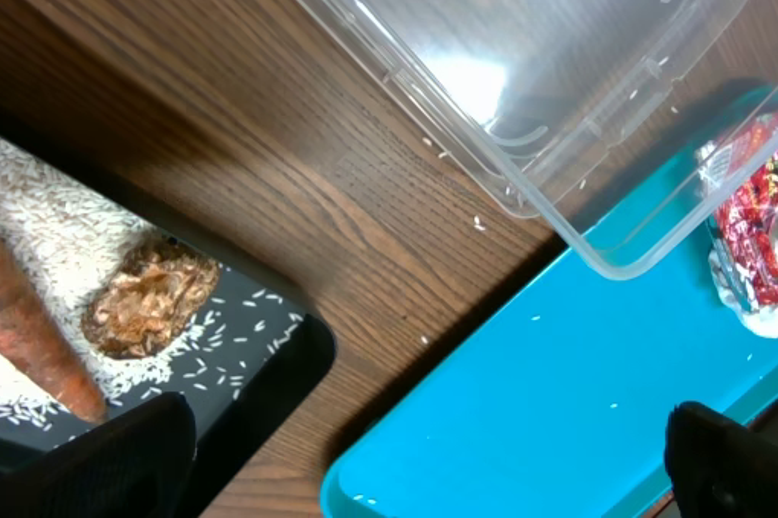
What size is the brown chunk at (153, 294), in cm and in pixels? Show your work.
Physical size: about 6.3 cm
Endpoints: (108, 355), (188, 249)
Size in the image = sqrt((188 - 108)^2 + (355 - 249)^2) = 133 px
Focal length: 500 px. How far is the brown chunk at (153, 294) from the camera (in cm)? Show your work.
Depth = focal length * physical size / size in the image = 500 * 6.3 / 133 = 23.7 cm
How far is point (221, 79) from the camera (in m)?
0.215
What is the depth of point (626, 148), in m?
0.300
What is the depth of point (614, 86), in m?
0.278
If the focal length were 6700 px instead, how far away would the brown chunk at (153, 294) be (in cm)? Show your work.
Depth = focal length * physical size / size in the image = 6700 * 6.3 / 133 = 317.4 cm
